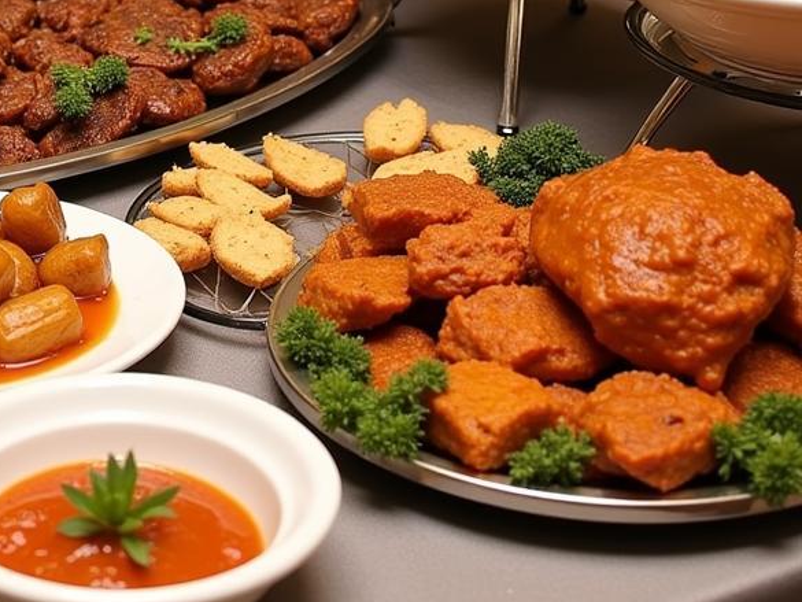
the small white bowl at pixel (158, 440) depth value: 1.3 metres
